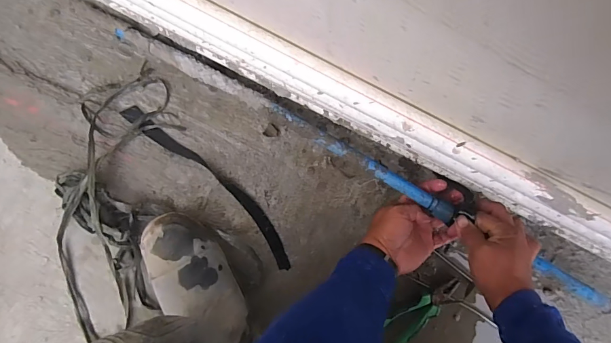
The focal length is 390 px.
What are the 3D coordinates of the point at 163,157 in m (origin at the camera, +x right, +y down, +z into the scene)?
(-0.221, -0.022, 0.612)

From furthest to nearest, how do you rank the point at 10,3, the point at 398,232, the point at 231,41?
the point at 10,3 → the point at 398,232 → the point at 231,41

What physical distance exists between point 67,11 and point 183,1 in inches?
14.24

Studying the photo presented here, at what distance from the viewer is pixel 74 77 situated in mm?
599

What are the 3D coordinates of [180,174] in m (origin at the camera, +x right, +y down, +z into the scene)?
(-0.195, 0.005, 0.614)

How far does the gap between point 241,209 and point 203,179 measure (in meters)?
0.08

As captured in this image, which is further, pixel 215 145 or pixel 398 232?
pixel 215 145

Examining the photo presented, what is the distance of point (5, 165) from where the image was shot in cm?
61.8

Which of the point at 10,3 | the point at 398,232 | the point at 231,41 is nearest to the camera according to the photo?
the point at 231,41

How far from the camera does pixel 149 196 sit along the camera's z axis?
2.055 feet

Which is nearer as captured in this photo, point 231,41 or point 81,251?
point 231,41

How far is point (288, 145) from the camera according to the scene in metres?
0.62

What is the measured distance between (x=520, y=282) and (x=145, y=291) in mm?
552

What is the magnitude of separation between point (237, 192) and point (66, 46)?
335 mm

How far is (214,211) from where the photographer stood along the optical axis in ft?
2.08

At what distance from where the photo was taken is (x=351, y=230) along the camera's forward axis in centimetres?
63.6

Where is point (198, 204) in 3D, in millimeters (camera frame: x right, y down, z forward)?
(-172, 53, 631)

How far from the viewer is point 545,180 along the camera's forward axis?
1.171 ft

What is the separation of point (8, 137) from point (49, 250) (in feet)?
0.61

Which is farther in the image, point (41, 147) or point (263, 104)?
point (41, 147)

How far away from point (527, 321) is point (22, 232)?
2.344 feet

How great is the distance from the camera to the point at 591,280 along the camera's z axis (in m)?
0.66

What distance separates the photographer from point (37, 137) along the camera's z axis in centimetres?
61.4
